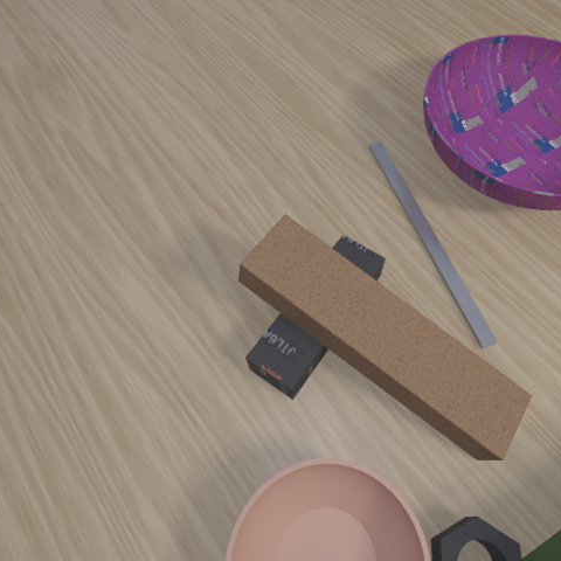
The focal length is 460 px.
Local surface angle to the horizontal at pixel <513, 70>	53°
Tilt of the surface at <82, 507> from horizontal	0°
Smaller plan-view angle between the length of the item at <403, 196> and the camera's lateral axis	72°
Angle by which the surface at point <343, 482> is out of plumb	37°
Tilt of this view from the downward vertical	29°
